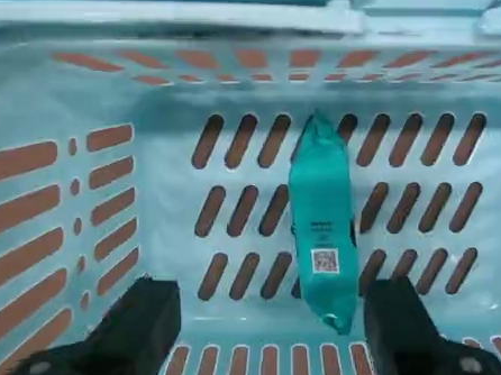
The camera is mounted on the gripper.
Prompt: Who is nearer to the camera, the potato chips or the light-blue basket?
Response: The light-blue basket is nearer.

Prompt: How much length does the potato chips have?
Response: I'd say 13.0cm.

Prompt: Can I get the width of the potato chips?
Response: I'd put it at 3.5cm.

